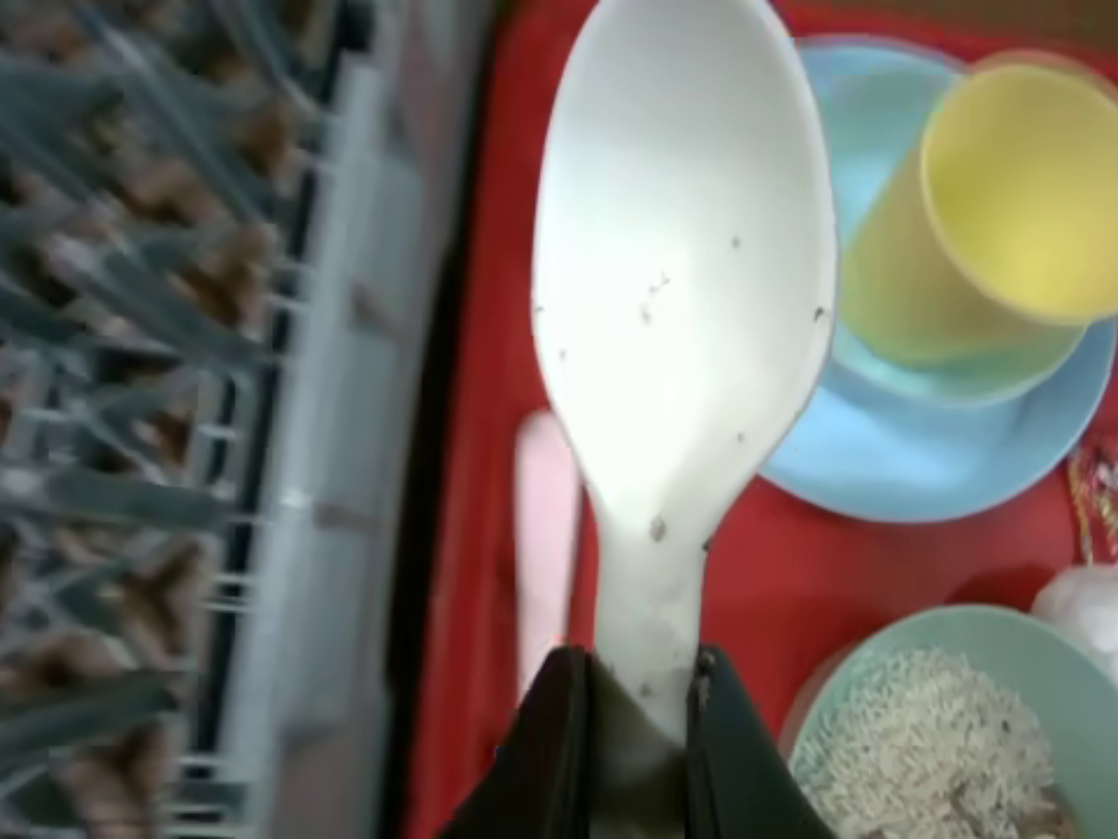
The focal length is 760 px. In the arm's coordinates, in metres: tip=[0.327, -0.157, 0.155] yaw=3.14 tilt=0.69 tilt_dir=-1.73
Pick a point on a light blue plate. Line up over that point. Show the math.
Light blue plate: at (890, 457)
Going straight down, the gripper lands at: (639, 690)
Error right in the picture ≈ 0.111 m
Error up in the picture ≈ 0.062 m
Picture right, in the arm's axes = (cos(yaw), sin(yaw)) = (cos(3.14), sin(3.14)) = (-1.000, 0.002)
Picture up, in the arm's axes = (-sin(yaw), cos(yaw)) = (-0.002, -1.000)
Move = error right · picture right + error up · picture up = 0.111 · (-1.000, 0.002) + 0.062 · (-0.002, -1.000) = (-0.111, -0.062) m
Goal = tip + move = (0.327, -0.157) + (-0.111, -0.062) = (0.216, -0.219) m
Length of the move = √((-0.111)² + (-0.062)²) = 0.127 m
Lined up before the move (within 0.02 m)? 0.127 ≥ 0.02, so no
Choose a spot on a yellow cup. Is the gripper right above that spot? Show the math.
Yellow cup: at (1014, 234)
Going straight down, the gripper lands at: (639, 690)
Error right in the picture ≈ 0.118 m
Error up in the picture ≈ 0.114 m
Picture right, in the arm's axes = (cos(yaw), sin(yaw)) = (cos(3.14), sin(3.14)) = (-1.000, 0.002)
Picture up, in the arm's axes = (-sin(yaw), cos(yaw)) = (-0.002, -1.000)
Move = error right · picture right + error up · picture up = 0.118 · (-1.000, 0.002) + 0.114 · (-0.002, -1.000) = (-0.118, -0.114) m
Goal = tip + move = (0.327, -0.157) + (-0.118, -0.114) = (0.209, -0.271) m
Length of the move = √((-0.118)² + (-0.114)²) = 0.164 m
Lined up (within 0.02 m)? 0.164 ≥ 0.02, so no
